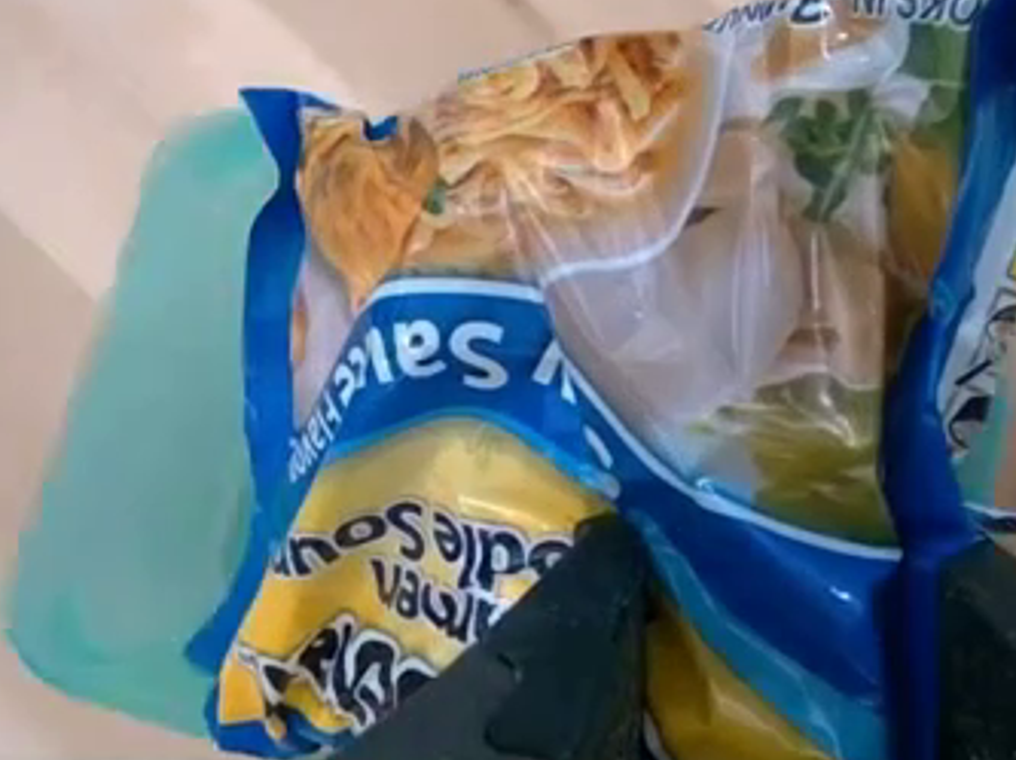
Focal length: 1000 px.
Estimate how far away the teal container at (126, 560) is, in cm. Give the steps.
Actual size ≈ 16.5 cm
Opposite edges: (96, 704), (219, 115)
Apparent size = √((219 − 96)² + (704 − 115)²) = 602 px
Depth = focal length × actual size / apparent size = 1000 × 16.5 / 602 = 27.4 cm
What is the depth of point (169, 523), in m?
0.267
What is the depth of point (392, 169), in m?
0.125
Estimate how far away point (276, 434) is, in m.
0.142
